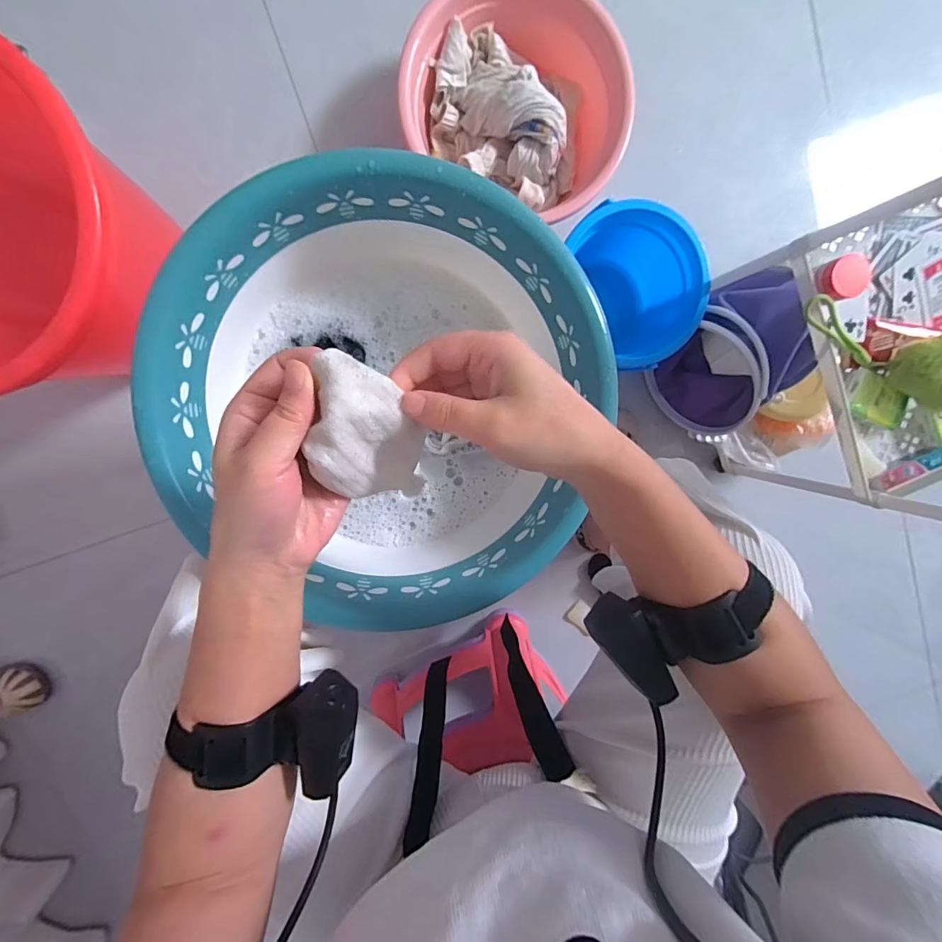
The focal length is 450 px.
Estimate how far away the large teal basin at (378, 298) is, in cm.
40.6
